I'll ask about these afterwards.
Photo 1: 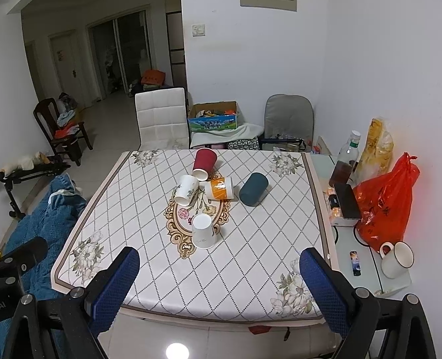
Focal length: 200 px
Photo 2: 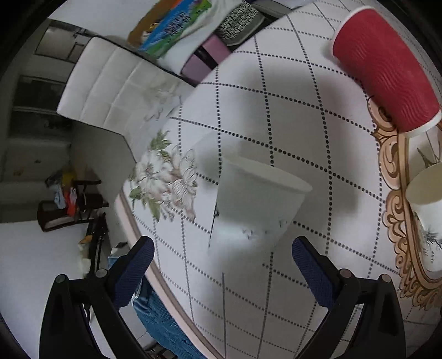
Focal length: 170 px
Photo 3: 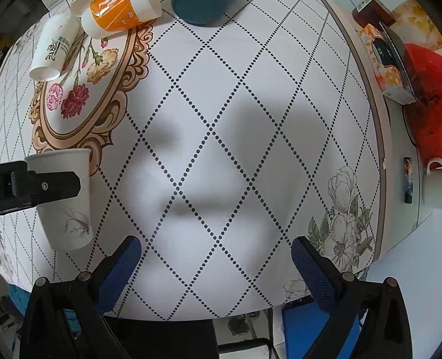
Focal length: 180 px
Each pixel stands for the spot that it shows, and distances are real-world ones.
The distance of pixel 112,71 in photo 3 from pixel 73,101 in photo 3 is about 62 mm.
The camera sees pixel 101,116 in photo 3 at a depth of 155 mm.
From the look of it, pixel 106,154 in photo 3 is 157 mm from the camera.
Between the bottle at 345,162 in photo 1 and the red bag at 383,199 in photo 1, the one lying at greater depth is the bottle.
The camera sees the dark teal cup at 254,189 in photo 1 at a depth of 708 mm.
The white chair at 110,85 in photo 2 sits 530 mm from the camera.
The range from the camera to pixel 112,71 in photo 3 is 155 mm.
